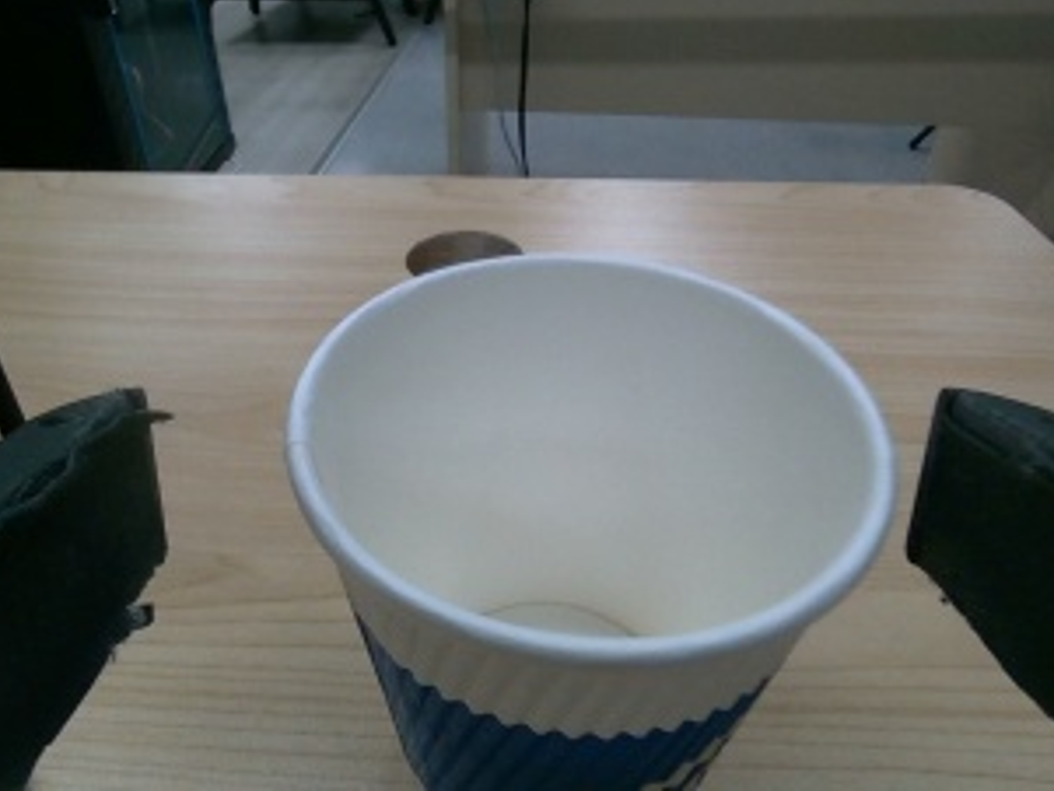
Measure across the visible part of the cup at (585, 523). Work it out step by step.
True size ≈ 5.8 cm
Opposite edges: (309, 523), (887, 523)
Apparent size = 887 − 309 = 578 px
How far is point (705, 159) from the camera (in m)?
2.104
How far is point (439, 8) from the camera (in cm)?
347.5
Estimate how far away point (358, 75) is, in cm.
275.9
